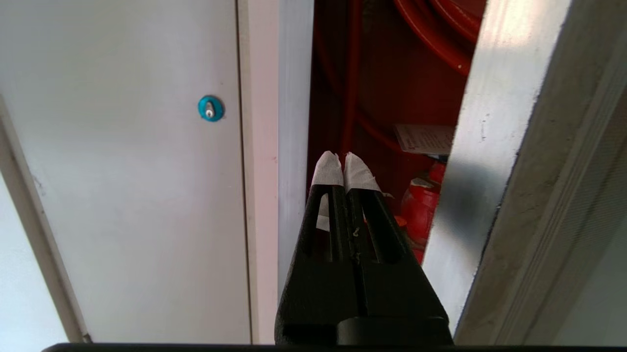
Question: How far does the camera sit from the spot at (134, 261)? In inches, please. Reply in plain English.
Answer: The camera is separated from the spot at (134, 261) by 31.8 in.

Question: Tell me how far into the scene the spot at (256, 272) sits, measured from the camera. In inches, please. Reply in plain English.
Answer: Looking through the camera, the spot at (256, 272) is about 29.2 in away.

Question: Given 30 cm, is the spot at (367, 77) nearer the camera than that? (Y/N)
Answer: N

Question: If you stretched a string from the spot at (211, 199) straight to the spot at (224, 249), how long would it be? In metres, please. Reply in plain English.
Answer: In the real scene, the spot at (211, 199) and the spot at (224, 249) are separated by 0.137 m, point to point.

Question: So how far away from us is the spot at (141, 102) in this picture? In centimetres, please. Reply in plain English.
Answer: From the viewpoint of this photo, the spot at (141, 102) is 62.9 cm away.

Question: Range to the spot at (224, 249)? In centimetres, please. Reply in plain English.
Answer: In this image, the depth of the spot at (224, 249) is roughly 76.4 cm.

